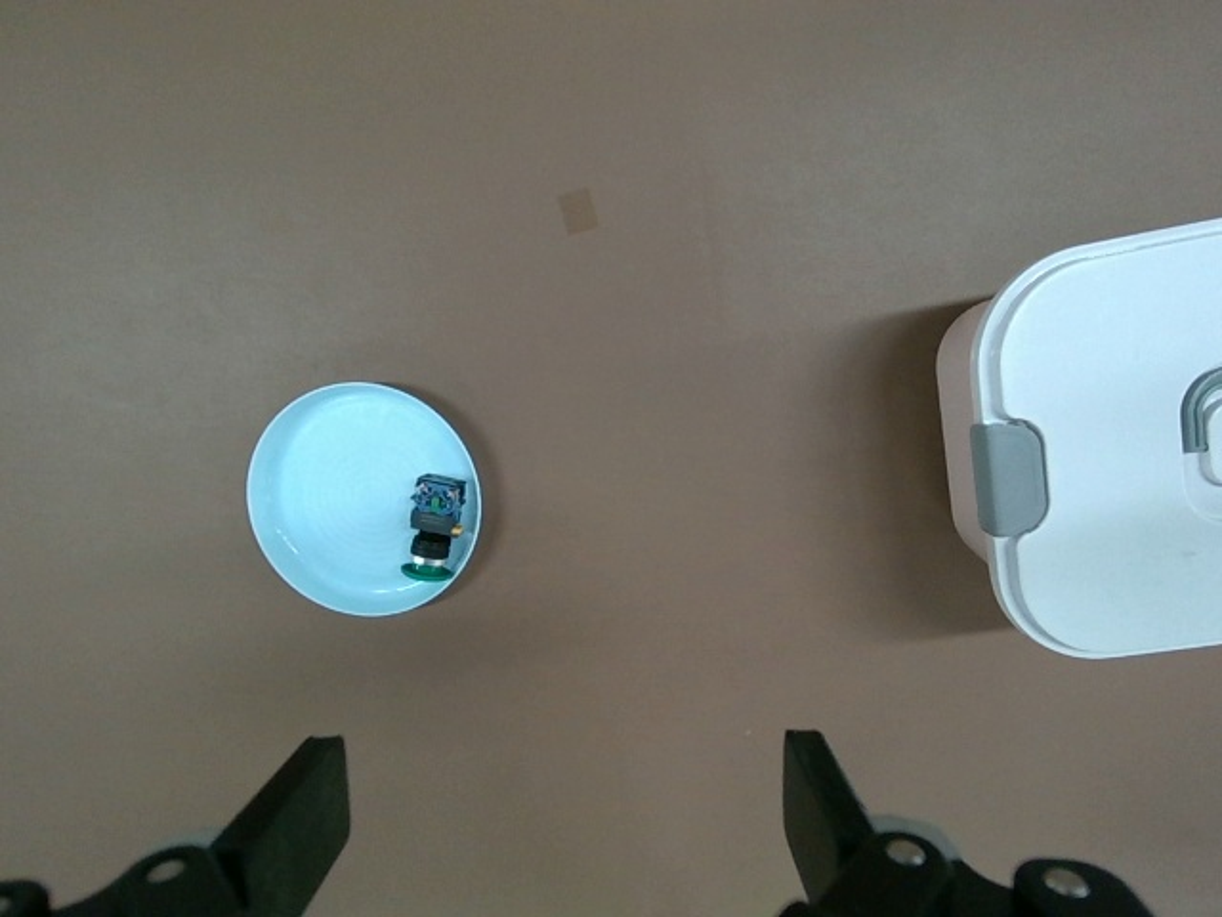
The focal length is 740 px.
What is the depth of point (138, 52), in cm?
54.4
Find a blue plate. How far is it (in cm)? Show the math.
Location: (340, 457)
Opposite edges: (257, 445), (470, 552)
Apparent size = √((470 - 257)² + (552 - 445)²) = 238 px
Physical size ≈ 18.5 cm
Depth = focal length · physical size / apparent size = 740 · 18.5 / 238 = 57.5 cm
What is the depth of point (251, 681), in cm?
61.8
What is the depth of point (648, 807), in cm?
61.9
